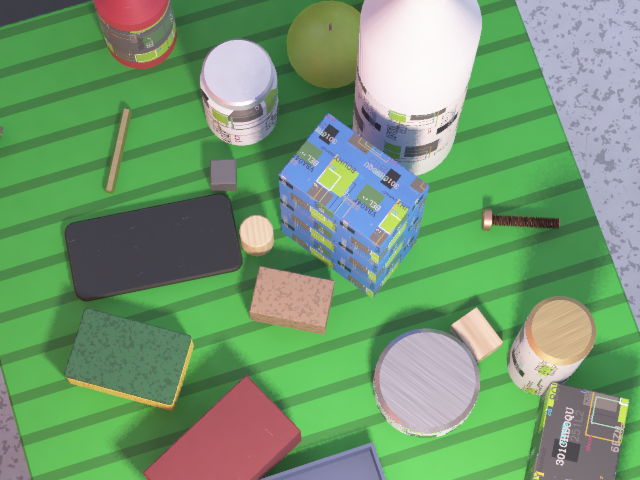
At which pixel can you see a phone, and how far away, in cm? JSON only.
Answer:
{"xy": [153, 247], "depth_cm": 141.7}

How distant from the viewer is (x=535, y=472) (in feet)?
4.292

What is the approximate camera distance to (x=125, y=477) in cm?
137.5

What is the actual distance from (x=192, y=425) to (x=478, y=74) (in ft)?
1.300

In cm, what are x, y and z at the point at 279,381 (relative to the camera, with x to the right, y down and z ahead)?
(-3.3, 11.6, 139.6)

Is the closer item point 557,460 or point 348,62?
point 557,460

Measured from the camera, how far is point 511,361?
136.8 cm

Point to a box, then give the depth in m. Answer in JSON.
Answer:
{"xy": [291, 300], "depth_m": 1.381}

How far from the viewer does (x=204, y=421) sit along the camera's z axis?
1332 millimetres

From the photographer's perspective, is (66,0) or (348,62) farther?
(66,0)

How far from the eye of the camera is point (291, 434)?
1329 mm

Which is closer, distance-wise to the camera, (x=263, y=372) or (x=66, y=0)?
(x=263, y=372)

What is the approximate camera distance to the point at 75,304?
1.412m

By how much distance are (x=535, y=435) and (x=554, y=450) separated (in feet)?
0.162

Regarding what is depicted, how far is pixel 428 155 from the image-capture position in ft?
4.588

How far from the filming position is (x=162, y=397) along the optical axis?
1.359 meters

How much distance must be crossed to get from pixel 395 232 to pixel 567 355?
6.18 inches

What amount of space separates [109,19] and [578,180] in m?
0.415

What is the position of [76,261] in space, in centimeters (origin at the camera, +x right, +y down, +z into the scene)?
(-20.2, 1.8, 141.4)
